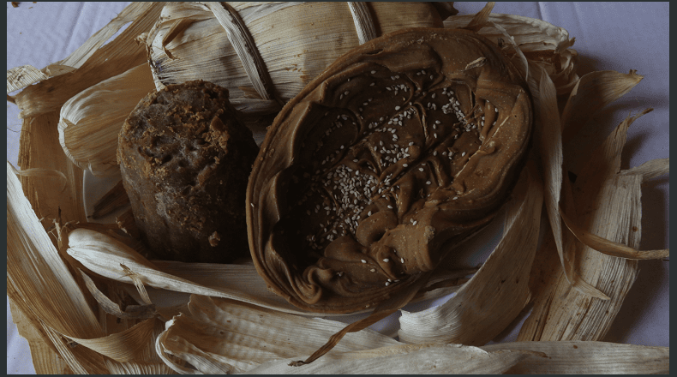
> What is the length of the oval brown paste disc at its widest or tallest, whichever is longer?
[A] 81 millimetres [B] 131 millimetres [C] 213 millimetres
[B] 131 millimetres
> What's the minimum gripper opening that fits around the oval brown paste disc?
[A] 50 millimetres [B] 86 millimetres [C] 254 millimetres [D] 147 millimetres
[B] 86 millimetres
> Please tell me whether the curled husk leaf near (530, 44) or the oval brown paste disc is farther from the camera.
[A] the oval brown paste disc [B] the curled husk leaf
[B] the curled husk leaf
